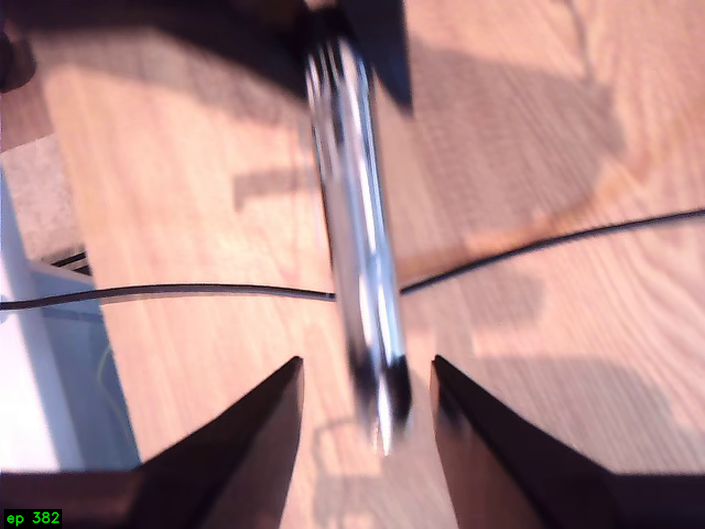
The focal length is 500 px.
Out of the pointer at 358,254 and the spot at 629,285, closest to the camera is the pointer at 358,254.
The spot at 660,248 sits 25.3 centimeters from the camera.
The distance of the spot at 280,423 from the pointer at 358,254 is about 4.1 centimeters.
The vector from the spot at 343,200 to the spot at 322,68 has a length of 3.0 centimeters.
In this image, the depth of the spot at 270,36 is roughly 11.6 centimeters.
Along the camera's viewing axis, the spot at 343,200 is 11.7 centimeters out.
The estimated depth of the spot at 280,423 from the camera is 10.4 centimeters.
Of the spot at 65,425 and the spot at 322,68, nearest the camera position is the spot at 322,68.
